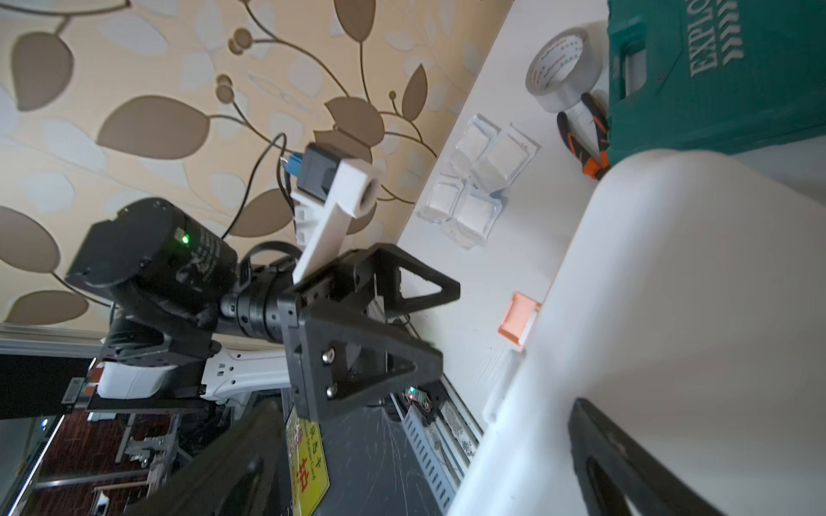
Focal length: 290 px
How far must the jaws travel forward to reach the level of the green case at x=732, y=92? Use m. 0.226
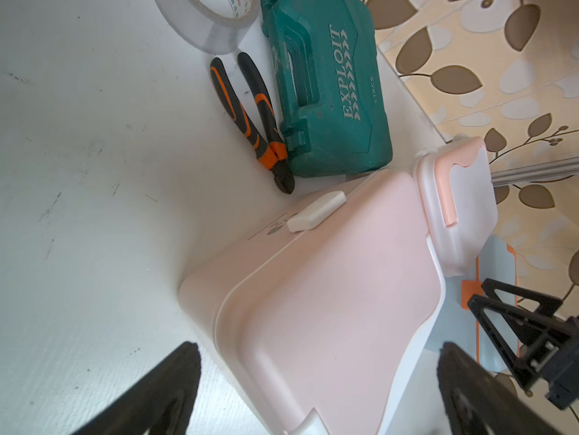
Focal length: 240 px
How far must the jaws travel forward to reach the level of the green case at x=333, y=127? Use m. 0.267
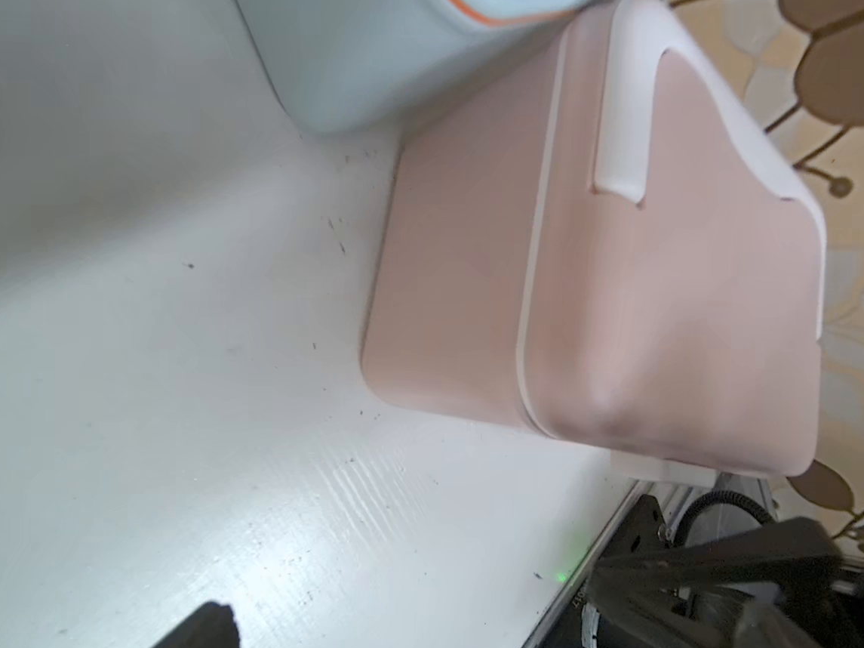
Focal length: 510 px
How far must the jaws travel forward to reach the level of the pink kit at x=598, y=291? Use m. 0.089
